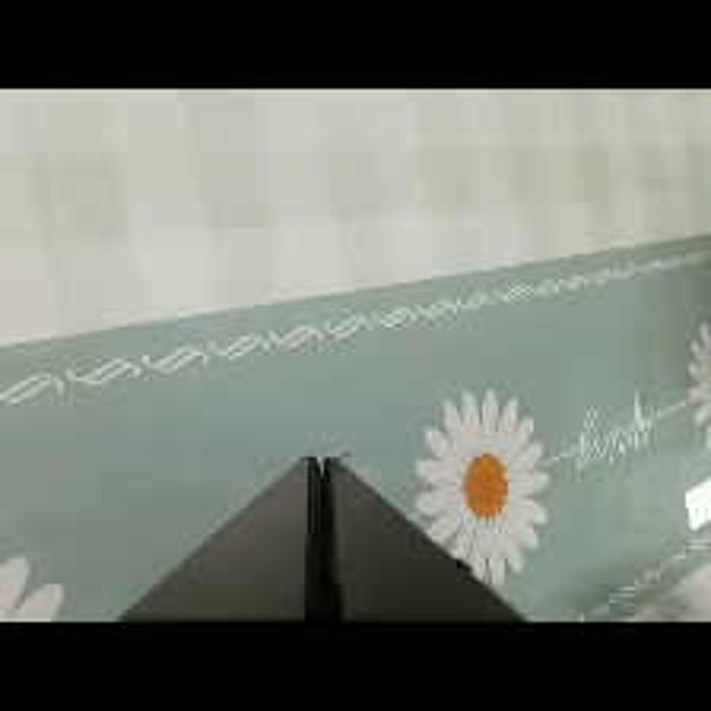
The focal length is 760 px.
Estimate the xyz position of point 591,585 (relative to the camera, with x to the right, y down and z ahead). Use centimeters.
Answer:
(18.2, 15.2, 53.2)

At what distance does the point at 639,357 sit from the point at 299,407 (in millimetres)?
323

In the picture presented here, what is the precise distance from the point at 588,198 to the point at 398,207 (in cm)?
19.5

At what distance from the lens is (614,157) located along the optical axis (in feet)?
1.955

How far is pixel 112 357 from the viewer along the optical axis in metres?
0.342

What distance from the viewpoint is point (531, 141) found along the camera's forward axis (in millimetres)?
535

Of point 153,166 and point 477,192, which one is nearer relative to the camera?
point 153,166

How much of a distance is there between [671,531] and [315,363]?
0.359 m

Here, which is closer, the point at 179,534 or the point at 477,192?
the point at 179,534

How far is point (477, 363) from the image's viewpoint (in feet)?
1.581

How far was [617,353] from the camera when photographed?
22.65 inches

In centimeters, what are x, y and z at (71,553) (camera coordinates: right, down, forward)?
(-11.0, 7.9, 32.2)

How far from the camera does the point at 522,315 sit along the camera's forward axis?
513 mm

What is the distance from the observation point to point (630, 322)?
0.590 meters

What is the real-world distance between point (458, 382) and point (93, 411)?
22.8 cm

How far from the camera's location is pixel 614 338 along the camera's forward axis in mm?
575

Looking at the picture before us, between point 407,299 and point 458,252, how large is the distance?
0.057 metres

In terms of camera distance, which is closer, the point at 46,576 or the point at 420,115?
the point at 46,576

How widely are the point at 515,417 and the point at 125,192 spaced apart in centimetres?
28.4

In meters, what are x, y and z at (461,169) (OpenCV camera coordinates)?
(0.084, -0.127, 0.490)

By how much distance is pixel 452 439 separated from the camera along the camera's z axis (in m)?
0.462
